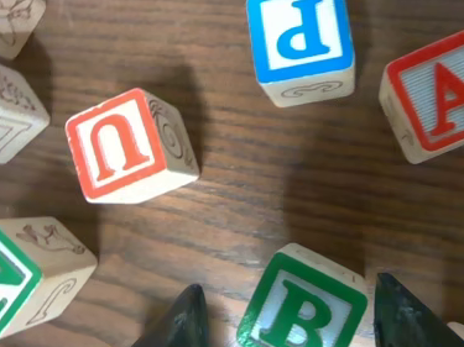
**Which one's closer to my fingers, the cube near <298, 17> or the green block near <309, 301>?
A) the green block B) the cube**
A

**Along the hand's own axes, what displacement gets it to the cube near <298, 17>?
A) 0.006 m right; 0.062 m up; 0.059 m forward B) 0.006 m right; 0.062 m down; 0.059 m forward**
A

